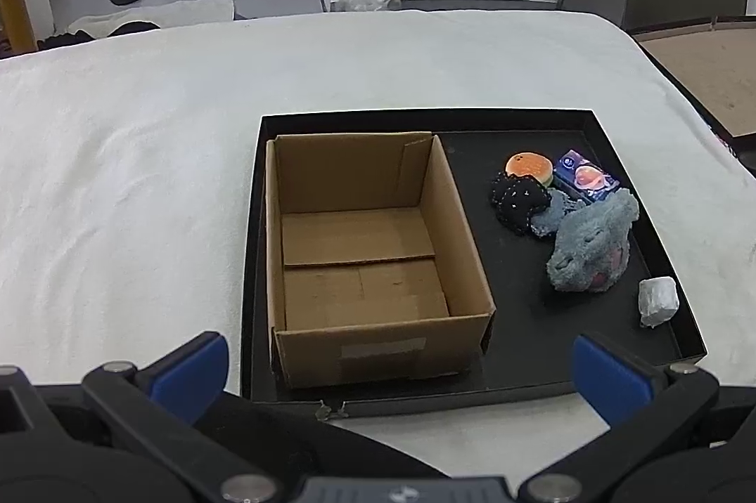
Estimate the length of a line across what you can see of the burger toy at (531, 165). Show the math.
Actual span ~ 4.8 cm
Edges: (508, 160), (551, 171)
Span in pixels = sqrt((551 - 508)**2 + (171 - 160)**2) = 44 px
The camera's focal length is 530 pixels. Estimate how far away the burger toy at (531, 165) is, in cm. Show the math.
Depth = focal length * actual span / span in pixels = 530 * 4.8 / 44 = 57.8 cm
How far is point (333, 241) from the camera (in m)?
0.476
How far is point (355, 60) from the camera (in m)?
0.725
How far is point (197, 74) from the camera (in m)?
0.678
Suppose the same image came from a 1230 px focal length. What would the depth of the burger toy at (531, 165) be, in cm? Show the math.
Depth = focal length * actual span / span in pixels = 1230 * 4.8 / 44 = 134.2 cm
